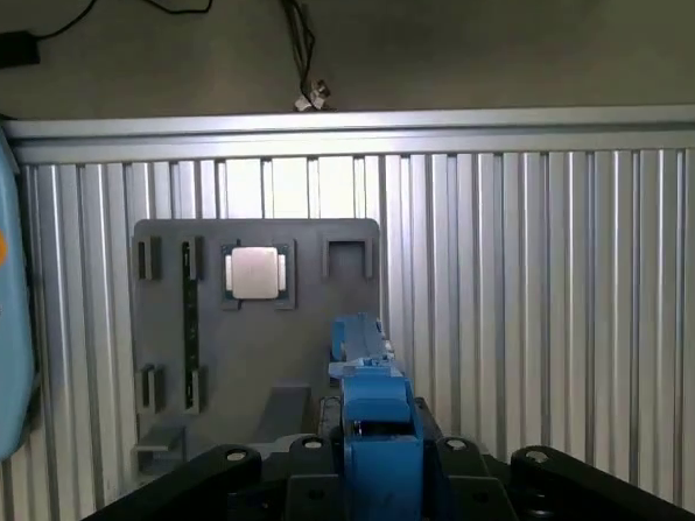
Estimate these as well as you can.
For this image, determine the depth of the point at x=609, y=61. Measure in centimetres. I'd say 122.3 cm.
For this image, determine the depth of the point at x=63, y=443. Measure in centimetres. I'd say 38.9 cm.
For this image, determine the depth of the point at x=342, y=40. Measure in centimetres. I'd say 119.7 cm.
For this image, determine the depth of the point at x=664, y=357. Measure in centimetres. I'd say 40.5 cm.
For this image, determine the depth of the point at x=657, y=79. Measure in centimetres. I'd say 122.7 cm.
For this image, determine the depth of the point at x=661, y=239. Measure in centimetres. I'd say 40.5 cm.
